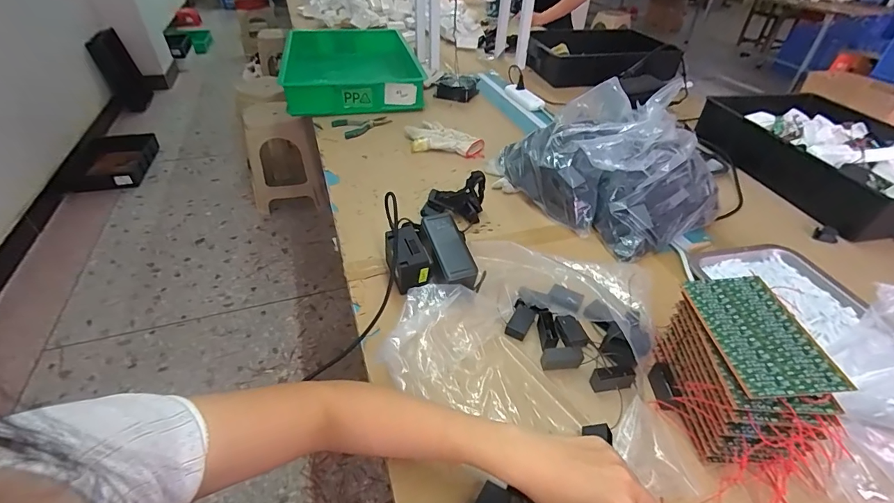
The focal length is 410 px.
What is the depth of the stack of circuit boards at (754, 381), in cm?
47.6
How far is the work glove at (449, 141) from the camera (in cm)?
102.4
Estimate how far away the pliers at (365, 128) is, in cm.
109.1
